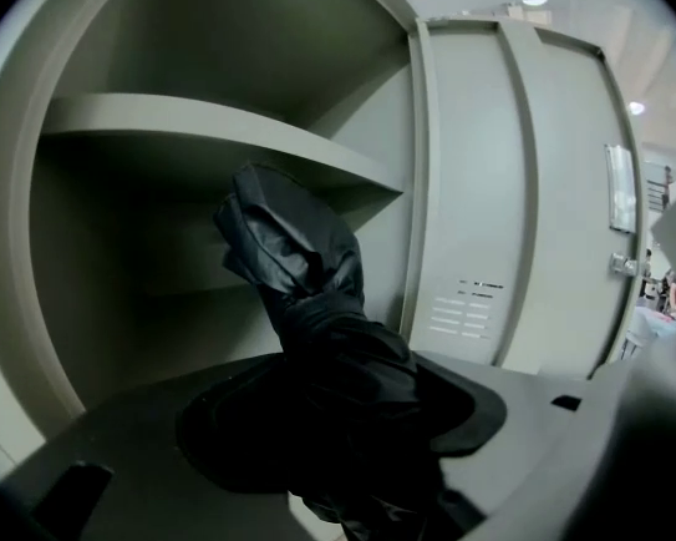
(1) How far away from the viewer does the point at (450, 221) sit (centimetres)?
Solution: 15.9 centimetres
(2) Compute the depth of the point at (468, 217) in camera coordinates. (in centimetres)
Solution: 14.9 centimetres
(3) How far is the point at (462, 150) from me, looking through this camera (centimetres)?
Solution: 14.0 centimetres
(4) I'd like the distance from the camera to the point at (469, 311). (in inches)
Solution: 6.3 inches
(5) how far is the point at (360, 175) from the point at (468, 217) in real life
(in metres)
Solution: 0.110 metres
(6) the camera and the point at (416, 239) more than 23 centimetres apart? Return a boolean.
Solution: False
